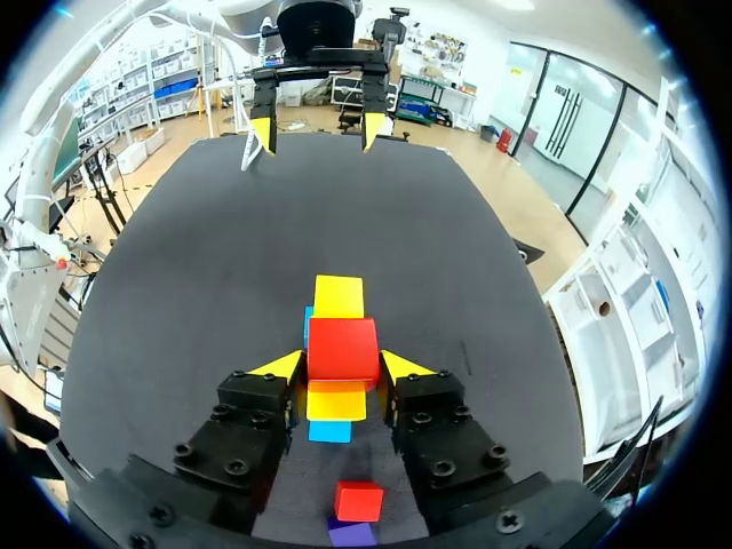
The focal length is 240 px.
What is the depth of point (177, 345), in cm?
18.8
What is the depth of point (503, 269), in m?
0.315
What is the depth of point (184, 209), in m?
0.310
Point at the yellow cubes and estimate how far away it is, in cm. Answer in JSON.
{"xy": [339, 295], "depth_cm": 15.0}
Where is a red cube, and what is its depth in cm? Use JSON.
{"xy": [341, 349], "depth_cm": 10.4}
